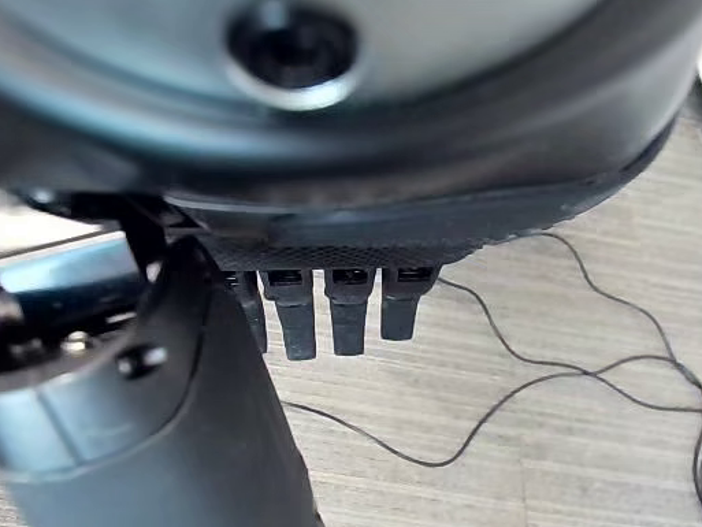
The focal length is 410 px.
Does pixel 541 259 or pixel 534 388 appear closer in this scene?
pixel 534 388

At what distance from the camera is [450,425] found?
2.326ft

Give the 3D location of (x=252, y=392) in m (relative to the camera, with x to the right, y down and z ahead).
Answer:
(-0.016, 0.021, 0.064)

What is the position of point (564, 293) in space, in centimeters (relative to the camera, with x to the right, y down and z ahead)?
(46.9, 6.9, 93.3)

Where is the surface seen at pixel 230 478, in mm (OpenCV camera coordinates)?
(-17, 31, 57)

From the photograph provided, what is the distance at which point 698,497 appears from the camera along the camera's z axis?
728 millimetres

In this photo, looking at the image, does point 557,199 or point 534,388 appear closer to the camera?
point 557,199

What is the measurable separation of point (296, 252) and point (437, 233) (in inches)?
1.17

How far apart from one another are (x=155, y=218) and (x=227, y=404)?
3.0 cm

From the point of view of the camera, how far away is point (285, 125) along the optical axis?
52 mm

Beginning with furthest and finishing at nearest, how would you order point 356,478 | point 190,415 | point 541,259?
point 541,259 → point 356,478 → point 190,415

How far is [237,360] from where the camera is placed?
63mm

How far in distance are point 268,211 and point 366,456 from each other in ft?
2.220

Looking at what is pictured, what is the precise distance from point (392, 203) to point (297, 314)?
0.306 ft

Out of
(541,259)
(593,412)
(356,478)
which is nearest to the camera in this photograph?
(356,478)

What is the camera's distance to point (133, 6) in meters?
0.045

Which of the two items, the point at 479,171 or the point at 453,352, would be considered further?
the point at 453,352

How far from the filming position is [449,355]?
0.782 m

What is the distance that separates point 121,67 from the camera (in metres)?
0.047

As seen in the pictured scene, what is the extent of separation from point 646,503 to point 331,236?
91.4cm

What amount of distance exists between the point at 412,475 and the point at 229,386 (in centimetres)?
68.9

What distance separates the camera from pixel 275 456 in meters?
0.067

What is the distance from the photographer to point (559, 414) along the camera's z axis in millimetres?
760
